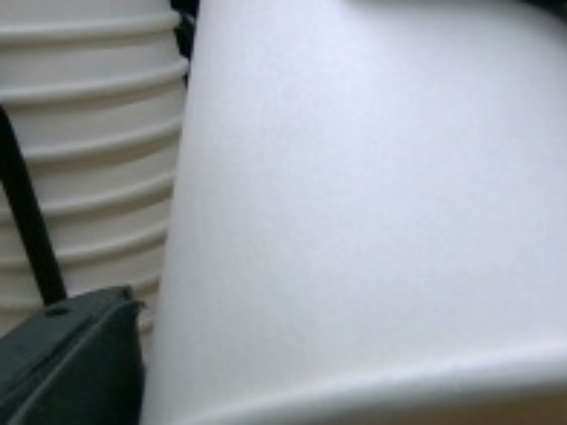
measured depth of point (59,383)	8.2 centimetres
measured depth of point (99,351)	9.2 centimetres
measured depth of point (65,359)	8.4 centimetres
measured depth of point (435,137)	6.5 centimetres
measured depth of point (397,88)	6.4 centimetres
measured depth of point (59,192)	18.1 centimetres
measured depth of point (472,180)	6.2 centimetres
